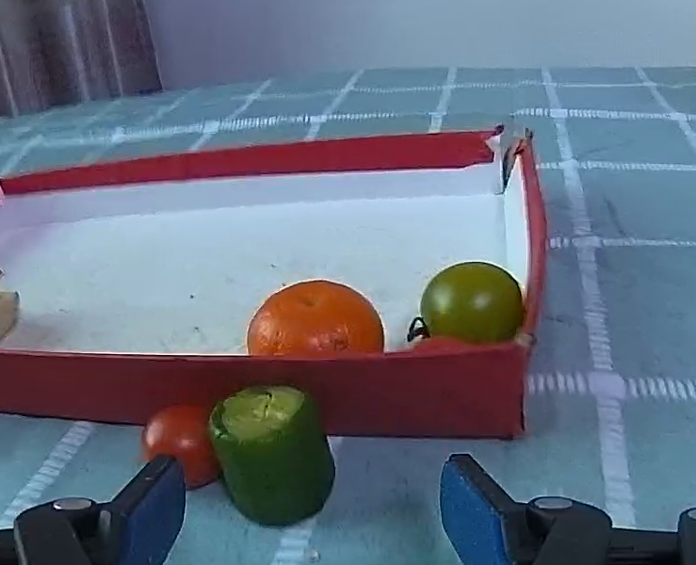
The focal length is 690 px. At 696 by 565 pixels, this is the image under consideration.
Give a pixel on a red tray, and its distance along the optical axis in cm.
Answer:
(170,384), 21.4 cm

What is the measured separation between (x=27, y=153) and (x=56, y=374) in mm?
422

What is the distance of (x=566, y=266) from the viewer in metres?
0.30

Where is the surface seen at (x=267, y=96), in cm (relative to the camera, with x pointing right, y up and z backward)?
(-7.3, 17.1, -62.9)

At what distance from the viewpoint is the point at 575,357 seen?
0.24 meters

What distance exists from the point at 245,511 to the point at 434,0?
107.8 cm

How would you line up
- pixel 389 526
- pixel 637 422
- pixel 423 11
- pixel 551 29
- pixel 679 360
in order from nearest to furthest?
pixel 389 526 → pixel 637 422 → pixel 679 360 → pixel 551 29 → pixel 423 11

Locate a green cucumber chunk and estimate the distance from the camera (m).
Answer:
[273,454], 0.183 m

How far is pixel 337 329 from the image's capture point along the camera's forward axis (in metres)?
0.22

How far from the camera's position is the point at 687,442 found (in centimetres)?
19.5

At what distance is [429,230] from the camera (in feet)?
1.10

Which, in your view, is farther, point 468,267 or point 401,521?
point 468,267

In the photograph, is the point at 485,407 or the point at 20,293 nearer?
the point at 485,407

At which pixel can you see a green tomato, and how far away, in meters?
(472,301), 0.228 meters

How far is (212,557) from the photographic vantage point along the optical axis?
0.18 meters

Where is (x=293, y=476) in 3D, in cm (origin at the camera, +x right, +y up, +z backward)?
(-1.5, -5.2, -18.6)

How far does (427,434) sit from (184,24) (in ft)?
4.33

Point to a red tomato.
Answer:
(180, 441)

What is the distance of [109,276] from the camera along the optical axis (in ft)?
1.10

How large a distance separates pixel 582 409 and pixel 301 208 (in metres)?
0.20

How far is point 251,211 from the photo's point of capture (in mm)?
377
